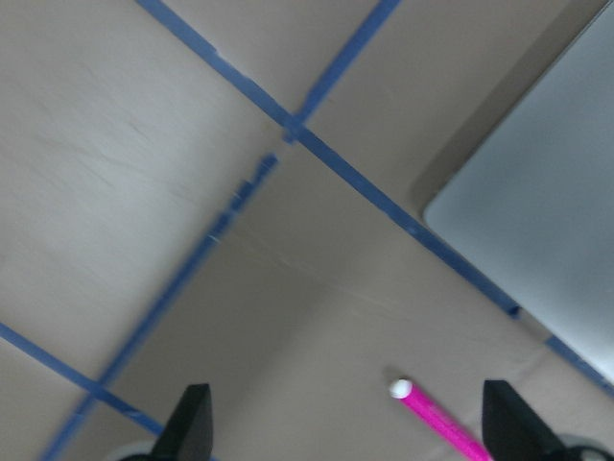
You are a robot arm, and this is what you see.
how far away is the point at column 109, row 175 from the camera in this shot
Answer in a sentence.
In camera coordinates, the point at column 109, row 175 has a depth of 29.3 cm.

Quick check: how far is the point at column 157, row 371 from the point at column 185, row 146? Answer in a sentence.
The Euclidean distance from the point at column 157, row 371 to the point at column 185, row 146 measures 16.6 cm.

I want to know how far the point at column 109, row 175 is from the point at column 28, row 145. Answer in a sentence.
The distance of the point at column 109, row 175 from the point at column 28, row 145 is about 5.4 cm.

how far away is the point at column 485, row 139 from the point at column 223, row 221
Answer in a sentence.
The segment joining the point at column 223, row 221 and the point at column 485, row 139 has a length of 18.1 cm.

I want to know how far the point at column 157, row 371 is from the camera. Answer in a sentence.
The distance between the camera and the point at column 157, row 371 comes out to 32.8 cm.

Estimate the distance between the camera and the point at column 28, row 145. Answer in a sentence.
Seen from the camera, the point at column 28, row 145 lies at a depth of 28.6 cm.

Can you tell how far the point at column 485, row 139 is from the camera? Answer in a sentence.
From where the picture was taken, the point at column 485, row 139 is about 28.8 cm away.

